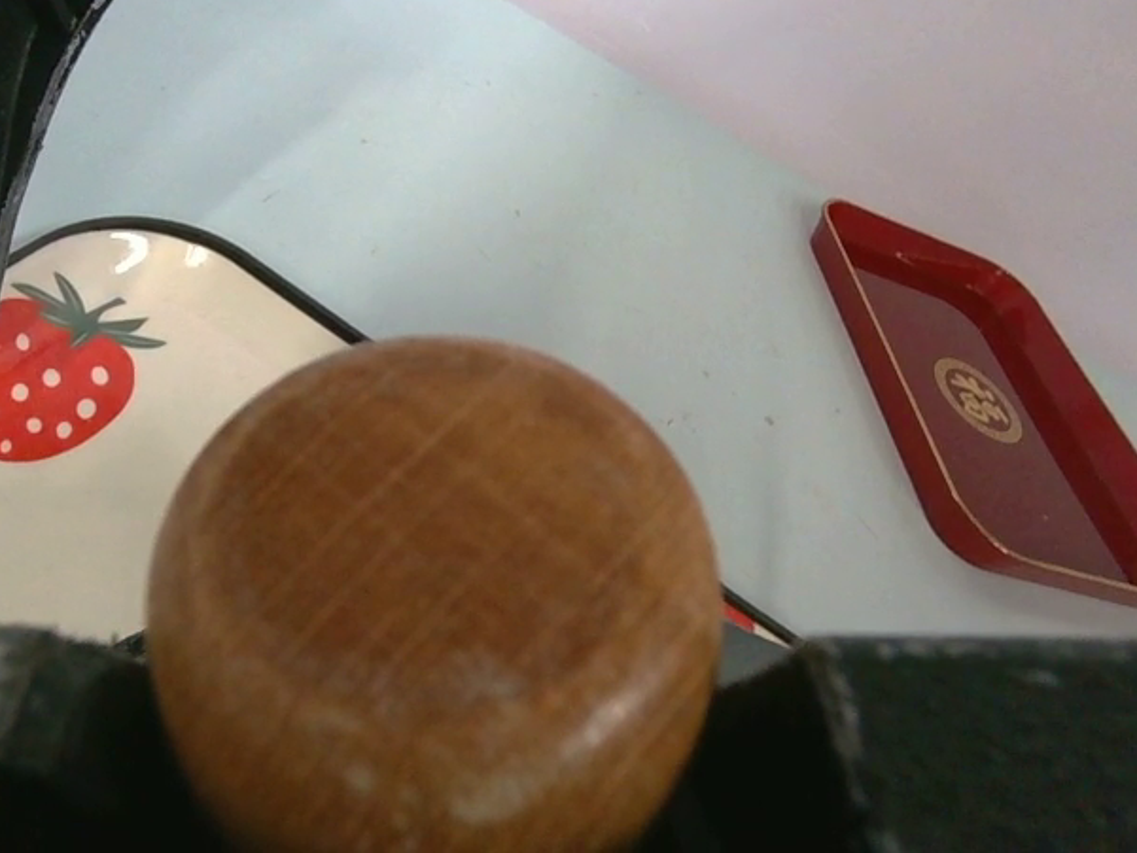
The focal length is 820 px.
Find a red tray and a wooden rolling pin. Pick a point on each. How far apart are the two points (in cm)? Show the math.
Red tray: at (1047, 507), depth ≈ 39.3 cm
Wooden rolling pin: at (434, 589), depth ≈ 6.2 cm
Offset in the image plane ≈ 29.3 cm
Depth offset = 39.3 − 6.2 = 33.1 cm
Total distance = √(offset in the image plane² + depth offset²) = √(29.3² + 33.1²) = 44.2 cm
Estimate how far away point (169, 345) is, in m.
0.25
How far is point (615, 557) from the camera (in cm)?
6.6
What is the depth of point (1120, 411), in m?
0.50
